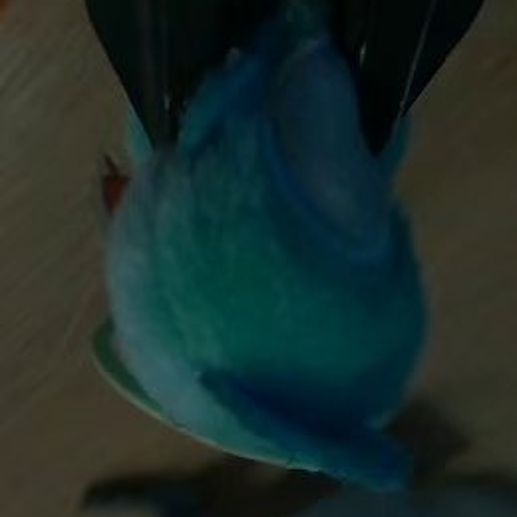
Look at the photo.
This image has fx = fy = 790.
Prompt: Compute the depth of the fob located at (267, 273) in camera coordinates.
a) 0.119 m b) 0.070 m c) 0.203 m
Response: b

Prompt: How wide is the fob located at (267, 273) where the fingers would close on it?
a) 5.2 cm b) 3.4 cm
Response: b

